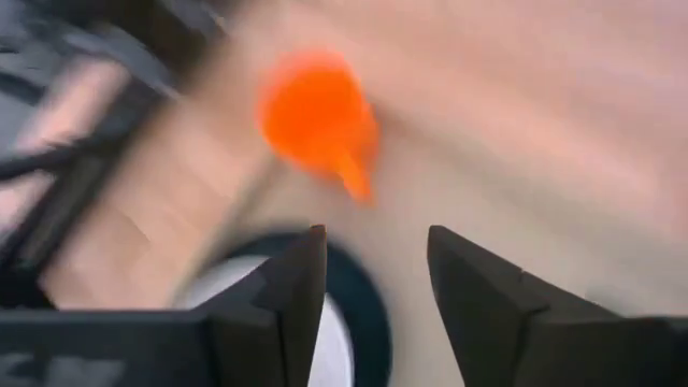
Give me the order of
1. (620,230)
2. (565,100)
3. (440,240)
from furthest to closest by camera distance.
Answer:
1. (565,100)
2. (620,230)
3. (440,240)

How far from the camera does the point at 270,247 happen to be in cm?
33.3

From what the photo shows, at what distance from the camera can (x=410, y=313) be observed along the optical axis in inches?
11.37

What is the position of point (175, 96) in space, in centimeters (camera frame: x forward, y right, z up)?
(42.2, -20.3, 11.5)

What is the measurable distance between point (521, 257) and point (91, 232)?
0.465 metres

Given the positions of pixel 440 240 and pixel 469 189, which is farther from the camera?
pixel 469 189

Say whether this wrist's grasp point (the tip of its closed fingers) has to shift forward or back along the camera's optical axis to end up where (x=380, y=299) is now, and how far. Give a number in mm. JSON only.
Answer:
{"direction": "forward", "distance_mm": 187}

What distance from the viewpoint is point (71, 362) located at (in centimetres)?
3.6

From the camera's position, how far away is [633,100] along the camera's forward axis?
274mm

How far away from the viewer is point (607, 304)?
0.250 m

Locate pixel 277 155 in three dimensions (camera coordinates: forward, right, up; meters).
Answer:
(0.357, -0.067, 0.036)

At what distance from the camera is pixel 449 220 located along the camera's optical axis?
29.5 centimetres

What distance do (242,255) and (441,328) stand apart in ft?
0.635

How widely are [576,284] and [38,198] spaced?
0.587 metres

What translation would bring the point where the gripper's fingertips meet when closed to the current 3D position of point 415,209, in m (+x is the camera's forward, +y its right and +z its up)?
(0.196, 0.052, 0.003)

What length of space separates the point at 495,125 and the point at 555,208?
84 millimetres

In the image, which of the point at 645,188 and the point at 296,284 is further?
the point at 645,188

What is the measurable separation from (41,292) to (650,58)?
26.46 inches

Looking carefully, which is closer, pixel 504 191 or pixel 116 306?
pixel 504 191

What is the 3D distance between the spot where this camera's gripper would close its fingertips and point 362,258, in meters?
0.204

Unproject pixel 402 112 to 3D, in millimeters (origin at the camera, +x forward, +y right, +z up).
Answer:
(329, 55, 74)

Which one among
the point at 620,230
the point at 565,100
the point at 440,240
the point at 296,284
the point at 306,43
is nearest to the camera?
the point at 296,284

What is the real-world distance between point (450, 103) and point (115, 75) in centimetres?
41.2

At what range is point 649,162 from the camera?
0.262 meters

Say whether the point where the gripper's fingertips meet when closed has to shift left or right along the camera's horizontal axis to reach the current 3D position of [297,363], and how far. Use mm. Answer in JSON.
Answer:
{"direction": "left", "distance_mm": 21}

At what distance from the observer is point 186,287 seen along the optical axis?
0.356 metres

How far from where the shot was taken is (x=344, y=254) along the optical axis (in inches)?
12.36
